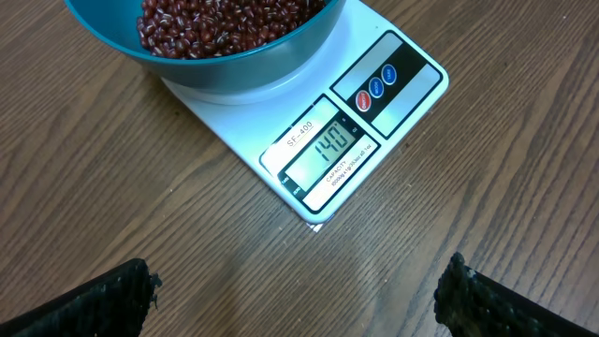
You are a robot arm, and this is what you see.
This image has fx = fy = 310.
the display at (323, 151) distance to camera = 8.3 inches
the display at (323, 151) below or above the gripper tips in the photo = above
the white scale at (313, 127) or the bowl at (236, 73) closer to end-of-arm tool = the bowl
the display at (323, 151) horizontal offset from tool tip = 0.6 inches right
